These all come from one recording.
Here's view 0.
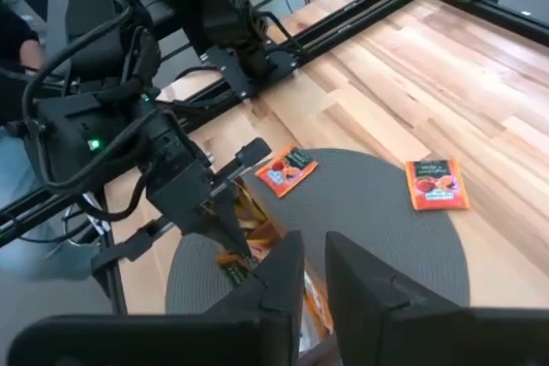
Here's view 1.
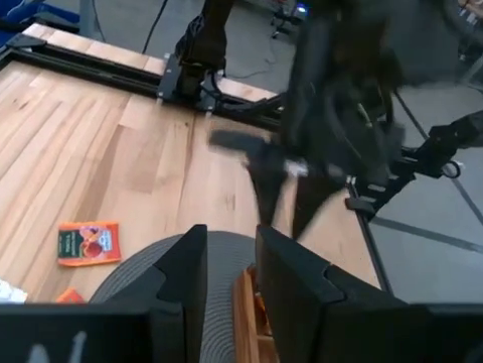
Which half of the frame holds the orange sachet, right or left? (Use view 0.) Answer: right
